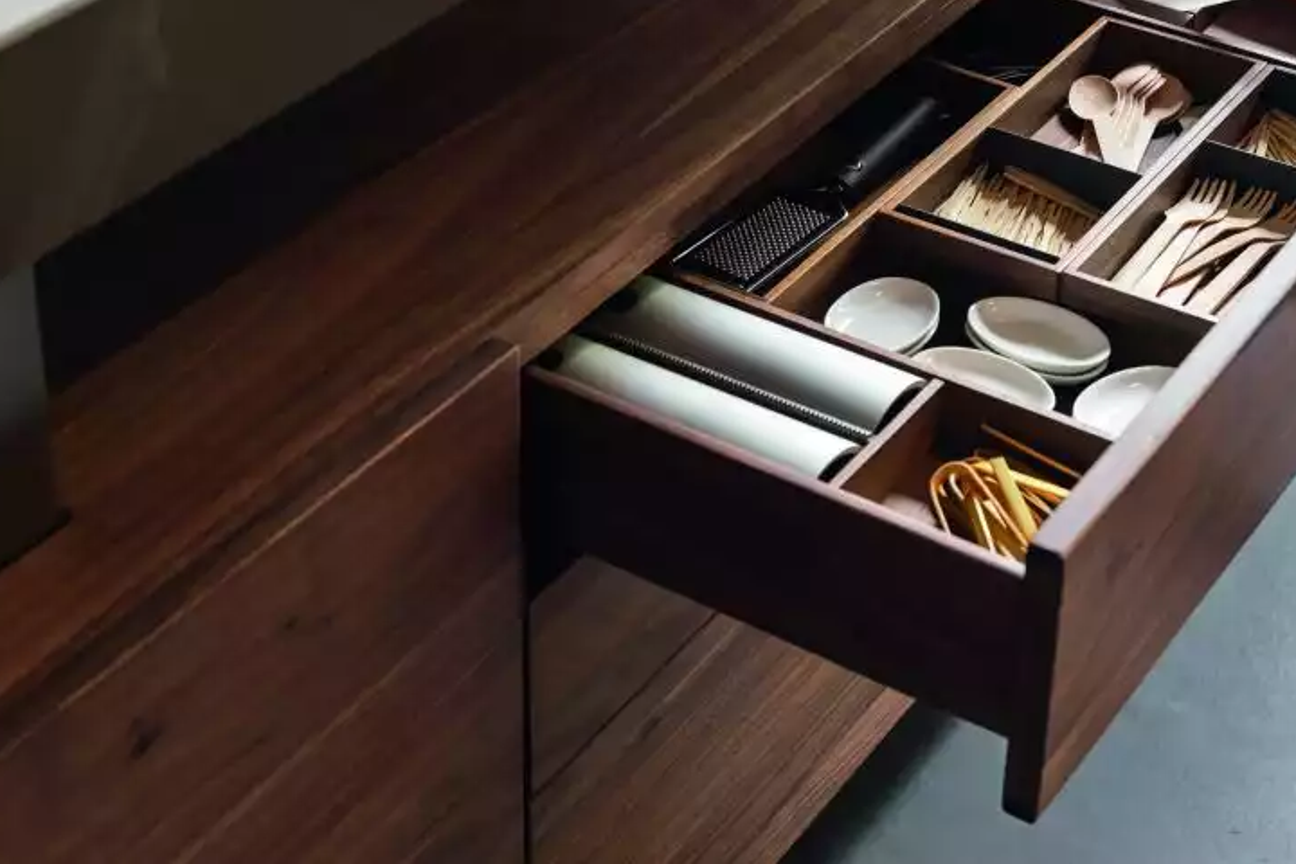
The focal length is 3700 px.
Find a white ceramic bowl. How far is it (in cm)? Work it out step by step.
Pixel: (1039, 337)
Edges: (971, 312), (1109, 360)
Size in pixels = √((1109 − 971)² + (360 − 312)²) = 146 px
True size ≈ 8.8 cm
Depth = focal length × true size / size in pixels = 3700 × 8.8 / 146 = 223.0 cm
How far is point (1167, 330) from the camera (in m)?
2.185
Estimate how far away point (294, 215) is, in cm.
212.4
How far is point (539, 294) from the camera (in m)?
2.052
